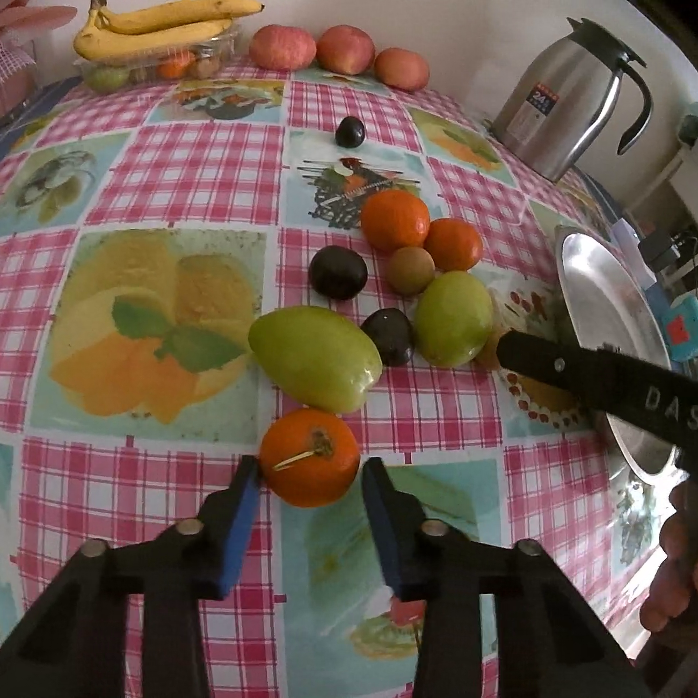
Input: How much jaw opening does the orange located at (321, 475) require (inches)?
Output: Somewhere near 1.4in.
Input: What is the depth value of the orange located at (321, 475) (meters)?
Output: About 0.107m.
